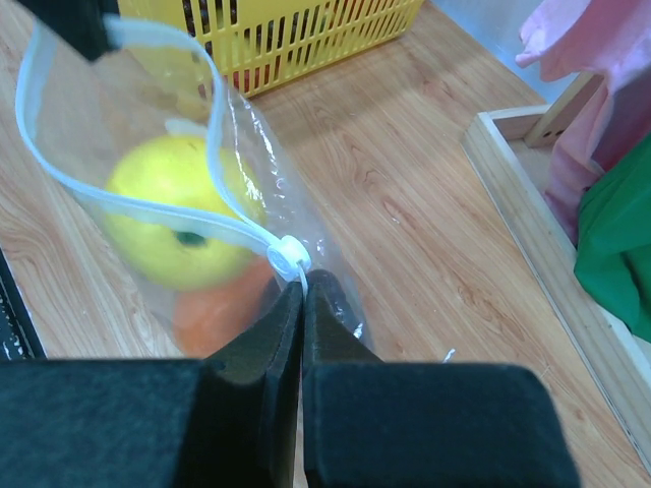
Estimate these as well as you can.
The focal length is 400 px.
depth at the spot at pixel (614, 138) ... 0.354 m
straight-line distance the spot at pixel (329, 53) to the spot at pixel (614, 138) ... 0.346 m
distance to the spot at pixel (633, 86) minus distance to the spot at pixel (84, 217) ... -0.087 m
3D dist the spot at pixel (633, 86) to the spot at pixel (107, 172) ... 0.371 m
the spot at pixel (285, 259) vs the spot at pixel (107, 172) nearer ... The spot at pixel (285, 259)
